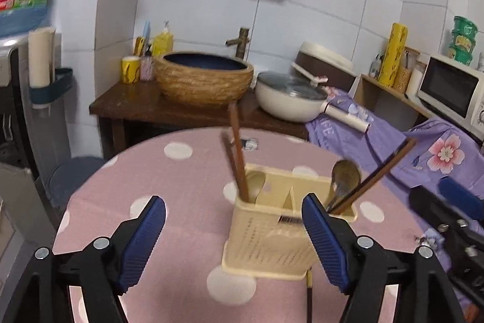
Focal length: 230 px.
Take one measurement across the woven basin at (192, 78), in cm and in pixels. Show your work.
True size ≈ 34.8 cm
Edges: (154, 73), (248, 87)
Size in the image = sqrt((248 - 154)^2 + (87 - 73)^2) = 95 px
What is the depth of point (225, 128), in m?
0.70
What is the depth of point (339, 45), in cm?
110.9
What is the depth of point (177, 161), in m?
0.52
